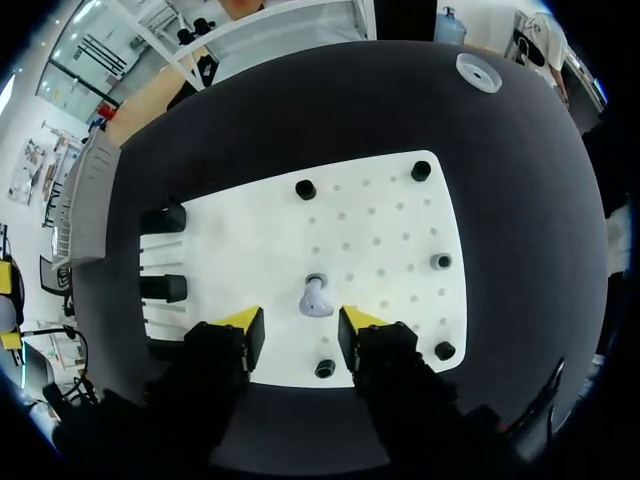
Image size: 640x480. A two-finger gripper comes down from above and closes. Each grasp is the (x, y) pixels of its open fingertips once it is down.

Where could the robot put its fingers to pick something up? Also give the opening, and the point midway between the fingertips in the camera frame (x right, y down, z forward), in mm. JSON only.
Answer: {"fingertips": [[292, 303], [346, 283]], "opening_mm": 36, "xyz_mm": [7, 37, 125]}

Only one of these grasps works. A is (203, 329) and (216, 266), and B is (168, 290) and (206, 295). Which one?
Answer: B

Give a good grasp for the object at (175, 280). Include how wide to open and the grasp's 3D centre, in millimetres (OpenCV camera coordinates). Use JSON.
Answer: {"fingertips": [[186, 259], [186, 317]], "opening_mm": 49, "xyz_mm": [-101, 46, 150]}

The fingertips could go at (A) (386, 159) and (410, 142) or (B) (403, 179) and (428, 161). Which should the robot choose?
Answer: B

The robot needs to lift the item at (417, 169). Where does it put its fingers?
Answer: [[418, 153], [420, 194]]

